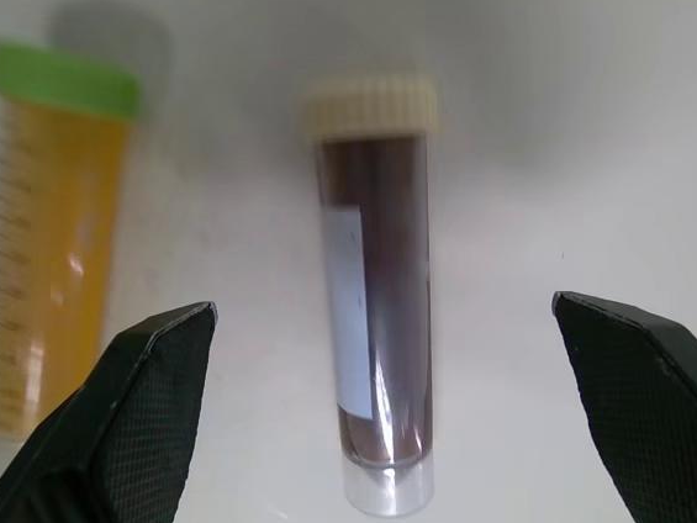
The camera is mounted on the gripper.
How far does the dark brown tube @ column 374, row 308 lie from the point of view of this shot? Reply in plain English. Somewhere near 122 mm.
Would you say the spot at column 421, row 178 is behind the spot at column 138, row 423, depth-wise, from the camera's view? yes
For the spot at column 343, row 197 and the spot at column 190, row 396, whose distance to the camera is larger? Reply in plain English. The spot at column 343, row 197 is the more distant one.
